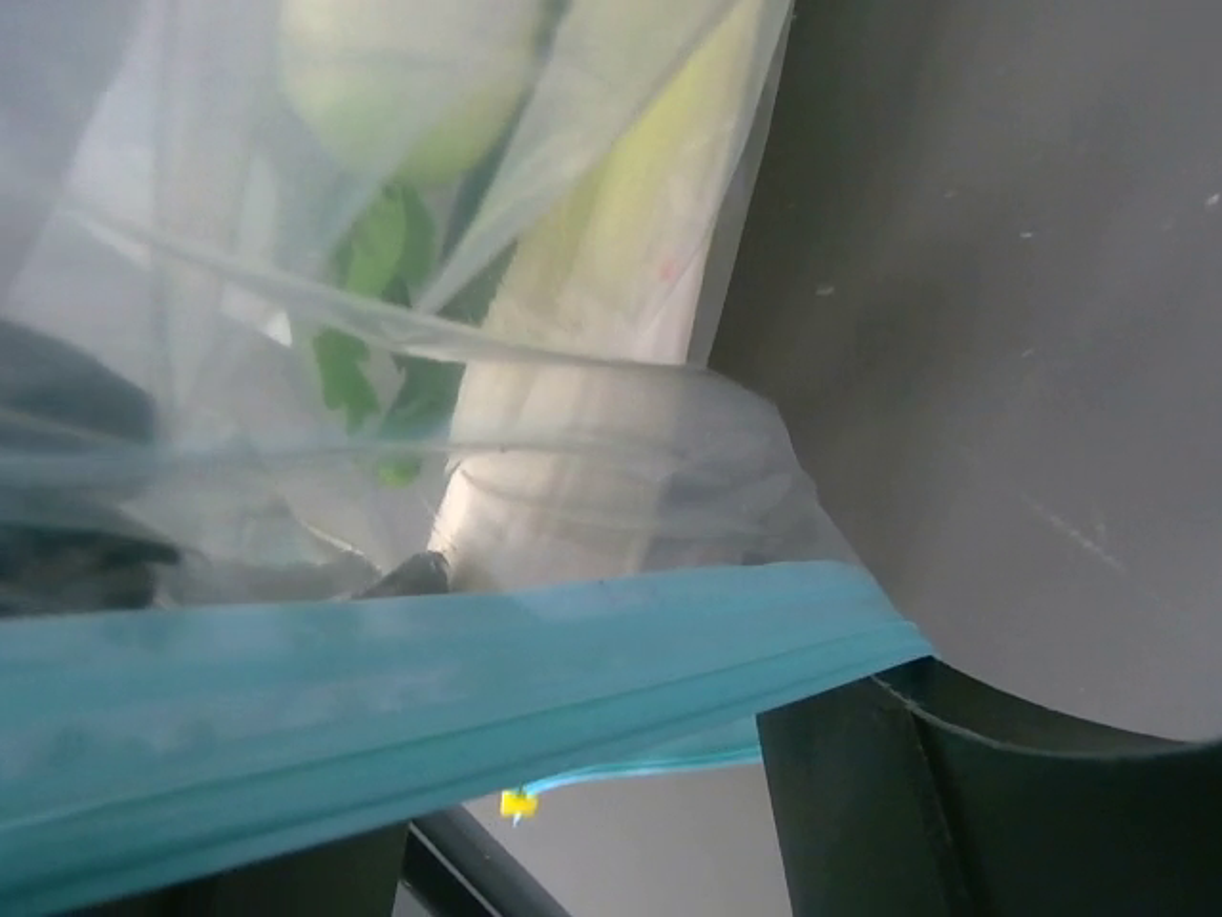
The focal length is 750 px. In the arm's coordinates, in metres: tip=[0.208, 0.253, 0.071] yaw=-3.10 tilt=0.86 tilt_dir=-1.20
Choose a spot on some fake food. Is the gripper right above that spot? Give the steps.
Fake food: pixel (573, 449)
Where the gripper would land: (660, 530)
Offset right in the image ≈ -0.022 m
Offset up in the image ≈ 0.021 m
Image right, in the arm's axes = (cos(yaw), sin(yaw)) = (cos(-3.10), sin(-3.10)) = (-0.999, -0.042)
Image up, in the arm's axes = (-sin(yaw), cos(yaw)) = (0.042, -0.999)
Move = offset right × image right + offset up × image up = -0.022 × (-0.999, -0.042) + 0.021 × (0.042, -0.999) = (0.023, -0.020) m
New position = tip + move = (0.208, 0.253) + (0.023, -0.020) = (0.231, 0.233) m
Distance to move = √(0.023² + (-0.020)²) = 0.030 m
Lined up (within 0.02 m)? 0.030 ≥ 0.02, so no
